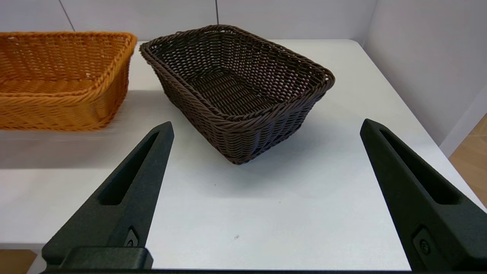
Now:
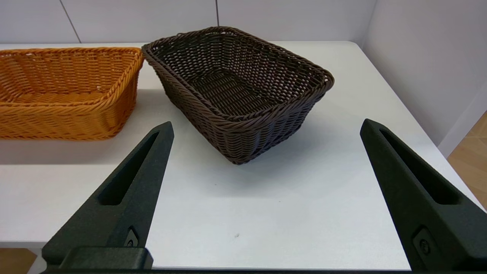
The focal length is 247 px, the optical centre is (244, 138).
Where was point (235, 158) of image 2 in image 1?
[235, 158]
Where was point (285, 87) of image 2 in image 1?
[285, 86]
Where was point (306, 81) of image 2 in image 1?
[306, 80]
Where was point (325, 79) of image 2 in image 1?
[326, 78]
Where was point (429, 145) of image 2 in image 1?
[430, 145]
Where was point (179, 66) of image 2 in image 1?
[177, 65]
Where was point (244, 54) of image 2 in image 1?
[244, 53]
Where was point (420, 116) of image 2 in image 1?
[422, 115]
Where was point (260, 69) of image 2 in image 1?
[260, 68]
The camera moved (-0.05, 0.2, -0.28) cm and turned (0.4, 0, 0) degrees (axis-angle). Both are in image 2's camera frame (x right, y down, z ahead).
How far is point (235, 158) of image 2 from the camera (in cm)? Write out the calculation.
Same point in image 1: (235, 158)
Lens distortion: small
Without the rotation = (235, 158) rotated by (-0.4, 0, 0) degrees = (235, 160)
Parallax in y = 160 − 158 = 2 px, too small to triangulate
Depth by eye ≈ 31.8 cm
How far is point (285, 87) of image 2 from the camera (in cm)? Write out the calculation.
Same point in image 1: (285, 86)
Lens distortion: small
Without the rotation = (285, 86) rotated by (-0.4, 0, 0) degrees = (285, 88)
Parallax in y = 88 − 87 = 1 px, too small to triangulate
Depth by eye ≈ 39.6 cm
